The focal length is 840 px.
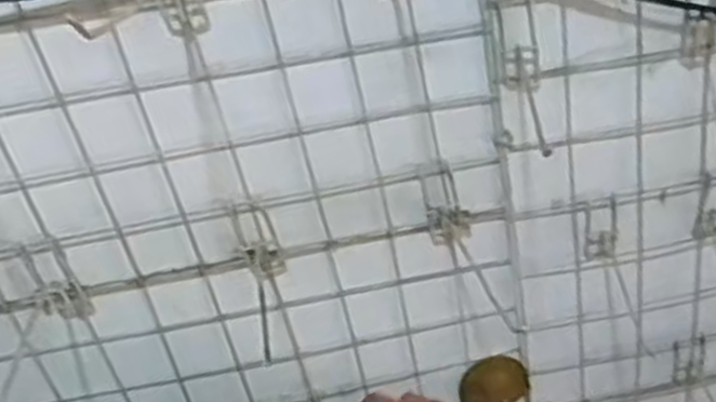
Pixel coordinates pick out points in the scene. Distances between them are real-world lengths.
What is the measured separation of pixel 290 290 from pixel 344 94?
17.8 centimetres

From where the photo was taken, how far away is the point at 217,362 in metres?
0.750

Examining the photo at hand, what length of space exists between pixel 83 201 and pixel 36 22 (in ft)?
0.429

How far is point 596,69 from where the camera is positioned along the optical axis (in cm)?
63.5

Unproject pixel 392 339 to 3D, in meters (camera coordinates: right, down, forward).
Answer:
(0.032, 0.125, 0.750)

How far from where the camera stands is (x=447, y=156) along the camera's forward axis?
0.666 meters

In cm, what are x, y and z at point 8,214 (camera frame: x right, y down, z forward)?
(-24.7, 1.4, 66.8)

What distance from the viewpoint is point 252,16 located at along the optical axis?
2.001 ft

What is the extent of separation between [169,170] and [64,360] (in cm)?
19.7

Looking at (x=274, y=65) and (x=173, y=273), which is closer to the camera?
(x=274, y=65)

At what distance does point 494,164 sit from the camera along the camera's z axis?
2.199ft

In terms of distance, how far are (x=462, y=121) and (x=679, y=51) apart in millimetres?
176

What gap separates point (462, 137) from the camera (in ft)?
2.163

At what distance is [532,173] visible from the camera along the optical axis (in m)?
0.675

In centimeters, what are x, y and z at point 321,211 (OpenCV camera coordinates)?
(-2.5, 1.0, 68.3)

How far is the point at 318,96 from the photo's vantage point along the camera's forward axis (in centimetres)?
64.0

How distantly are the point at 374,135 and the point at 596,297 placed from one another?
0.257m

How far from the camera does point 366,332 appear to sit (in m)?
0.745

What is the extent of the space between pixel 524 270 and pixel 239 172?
0.251m
